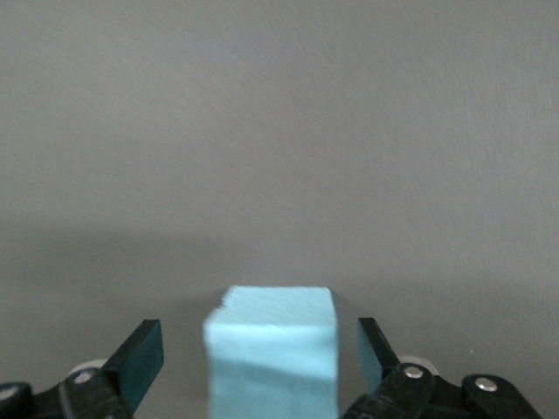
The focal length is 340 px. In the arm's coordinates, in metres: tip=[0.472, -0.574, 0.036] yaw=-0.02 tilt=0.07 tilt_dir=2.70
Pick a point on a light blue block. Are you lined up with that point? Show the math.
Light blue block: pixel (272, 350)
Where the gripper would land: (260, 341)
Error right in the image ≈ 0.007 m
Error up in the image ≈ -0.002 m
Image right, in the arm's axes = (cos(yaw), sin(yaw)) = (cos(-0.02), sin(-0.02)) = (1.000, -0.020)
Image up, in the arm's axes = (-sin(yaw), cos(yaw)) = (0.020, 1.000)
Move = error right × image right + error up × image up = 0.007 × (1.000, -0.020) + (-0.002) × (0.020, 1.000) = (0.007, -0.002) m
Goal = tip + move = (0.472, -0.574) + (0.007, -0.002) = (0.479, -0.576) m
Distance to move = √(0.007² + (-0.002)²) = 0.007 m
Lined up (within 0.02 m)? 0.007 < 0.02, so yes
